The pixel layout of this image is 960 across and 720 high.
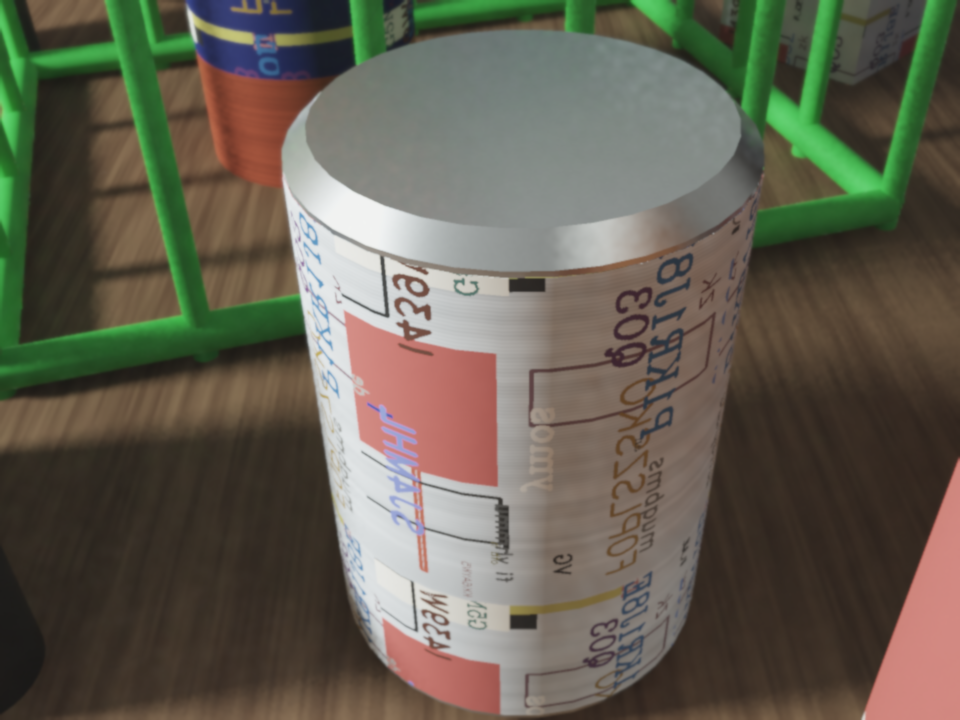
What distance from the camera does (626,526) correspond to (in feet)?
0.561

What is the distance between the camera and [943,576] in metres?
0.122

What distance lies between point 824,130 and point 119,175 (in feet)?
0.811

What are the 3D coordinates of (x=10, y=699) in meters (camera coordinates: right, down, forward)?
(-0.092, 0.067, 0.207)

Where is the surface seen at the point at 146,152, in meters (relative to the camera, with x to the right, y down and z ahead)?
(-0.079, -0.049, 0.251)

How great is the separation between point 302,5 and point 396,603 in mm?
207

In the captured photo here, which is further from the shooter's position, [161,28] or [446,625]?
[161,28]

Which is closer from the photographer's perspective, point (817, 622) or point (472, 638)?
point (472, 638)

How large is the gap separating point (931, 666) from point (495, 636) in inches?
3.11

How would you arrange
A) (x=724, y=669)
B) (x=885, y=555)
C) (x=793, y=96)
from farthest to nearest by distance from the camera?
(x=793, y=96) → (x=885, y=555) → (x=724, y=669)

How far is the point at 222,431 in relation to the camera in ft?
0.881

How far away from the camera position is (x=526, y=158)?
150 millimetres

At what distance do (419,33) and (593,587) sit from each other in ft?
1.140

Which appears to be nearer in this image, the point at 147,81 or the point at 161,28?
the point at 147,81

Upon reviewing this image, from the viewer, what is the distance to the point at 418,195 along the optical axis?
0.142 meters

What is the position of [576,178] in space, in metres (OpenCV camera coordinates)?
(0.013, -0.025, 0.145)

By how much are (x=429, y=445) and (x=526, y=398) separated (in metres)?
0.019

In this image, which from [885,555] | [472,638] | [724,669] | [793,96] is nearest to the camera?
[472,638]

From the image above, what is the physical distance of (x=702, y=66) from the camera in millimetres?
436

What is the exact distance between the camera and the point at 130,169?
0.377m

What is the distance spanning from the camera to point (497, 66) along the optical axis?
17.5cm

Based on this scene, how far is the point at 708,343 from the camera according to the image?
158 mm

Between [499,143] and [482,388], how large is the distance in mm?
36
